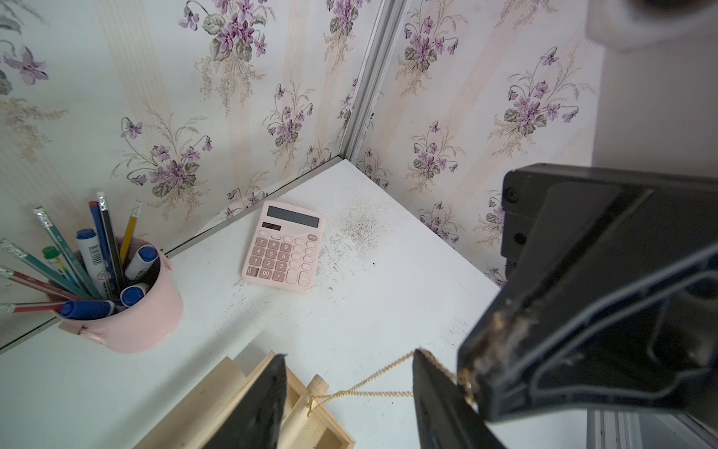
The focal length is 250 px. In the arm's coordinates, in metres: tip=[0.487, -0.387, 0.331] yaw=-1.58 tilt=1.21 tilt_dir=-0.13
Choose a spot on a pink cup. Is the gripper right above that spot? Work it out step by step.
Pink cup: pixel (135, 329)
Spot straight below the gripper: (281, 432)
Offset right in the picture ≈ -0.180 m
Offset up in the picture ≈ 0.077 m
Picture right, in the arm's axes = (cos(yaw), sin(yaw)) = (cos(-1.58), sin(-1.58)) = (-0.009, -1.000)
Picture up, in the arm's axes = (-sin(yaw), cos(yaw)) = (1.000, -0.009)
Move = offset right × picture right + offset up × picture up = -0.180 × (-0.009, -1.000) + 0.077 × (1.000, -0.009) = (0.079, 0.179) m
Target = tip + move = (0.487, -0.387) + (0.079, 0.179) = (0.566, -0.208) m
Distance to move = √(0.079² + 0.179²) = 0.196 m
Lined up (within 0.02 m)? 0.196 ≥ 0.02, so no
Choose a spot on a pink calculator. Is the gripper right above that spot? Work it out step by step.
Pink calculator: pixel (280, 262)
Spot straight below the gripper: (281, 432)
Offset right in the picture ≈ -0.043 m
Offset up in the picture ≈ 0.216 m
Picture right, in the arm's axes = (cos(yaw), sin(yaw)) = (cos(-1.58), sin(-1.58)) = (-0.009, -1.000)
Picture up, in the arm's axes = (-sin(yaw), cos(yaw)) = (1.000, -0.009)
Move = offset right × picture right + offset up × picture up = -0.043 × (-0.009, -1.000) + 0.216 × (1.000, -0.009) = (0.216, 0.041) m
Target = tip + move = (0.487, -0.387) + (0.216, 0.041) = (0.703, -0.346) m
Distance to move = √(0.216² + 0.041²) = 0.220 m
Lined up (within 0.02 m)? 0.220 ≥ 0.02, so no
